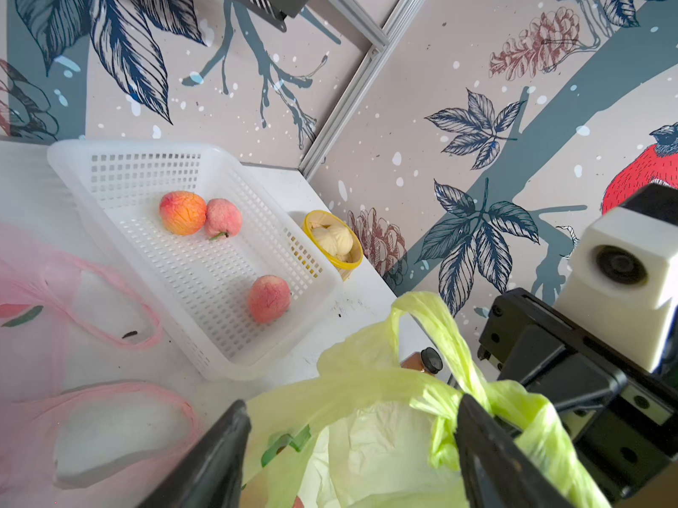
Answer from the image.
> What's the camera depth reading for the spot at pixel 640,407?
14.2 cm
> Distance from camera to the spot at pixel 166,204: does it exceed 60 cm?
No
> Which one is more in the foreground, the spot at pixel 152,419 or the spot at pixel 612,375?
The spot at pixel 612,375
> Camera-to-spot at pixel 201,310 range?
42.3 cm
> The spot at pixel 403,217 vs the spot at pixel 551,286: is the first one nearer the camera?
No
> I'd like to know the distance between the spot at pixel 166,204 and the spot at pixel 612,375.
51.1 cm
